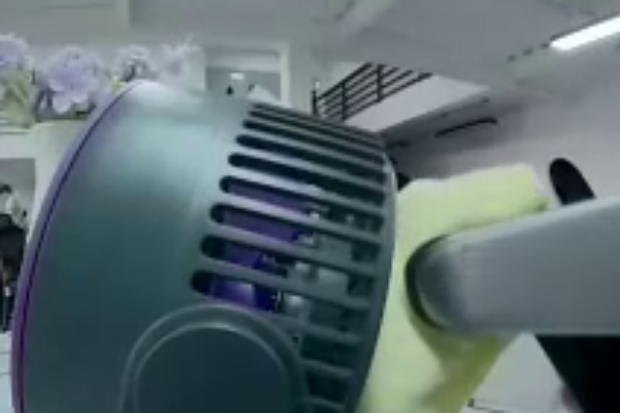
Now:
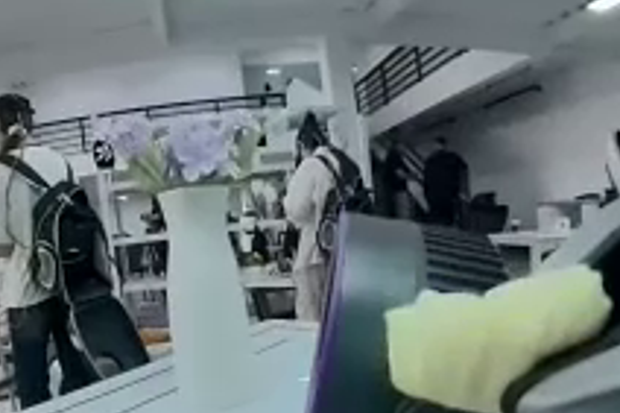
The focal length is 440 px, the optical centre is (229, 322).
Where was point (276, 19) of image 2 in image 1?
[241, 18]
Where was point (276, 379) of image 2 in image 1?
hidden
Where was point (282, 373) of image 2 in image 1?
hidden
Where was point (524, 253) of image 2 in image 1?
hidden
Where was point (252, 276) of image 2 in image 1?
hidden
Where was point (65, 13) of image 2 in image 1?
out of view
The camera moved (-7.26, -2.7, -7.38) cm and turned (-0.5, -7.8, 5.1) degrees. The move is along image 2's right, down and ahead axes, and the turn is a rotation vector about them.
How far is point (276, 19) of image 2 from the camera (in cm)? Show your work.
Same point in image 1: (241, 18)
Lens distortion: too large to triangulate
Depth ≈ 340.7 cm
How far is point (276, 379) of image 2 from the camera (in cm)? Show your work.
Same point in image 1: hidden, so can't triangulate
Depth ≈ 56.0 cm
